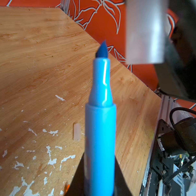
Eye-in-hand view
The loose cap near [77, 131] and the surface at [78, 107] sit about 7.0 cm from each other.
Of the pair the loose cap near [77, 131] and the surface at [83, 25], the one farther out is the surface at [83, 25].
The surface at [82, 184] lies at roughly 7.1 cm from the camera.
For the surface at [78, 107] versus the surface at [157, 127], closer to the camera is the surface at [78, 107].
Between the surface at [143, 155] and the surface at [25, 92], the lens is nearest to the surface at [25, 92].
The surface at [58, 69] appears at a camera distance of 35.8 cm.
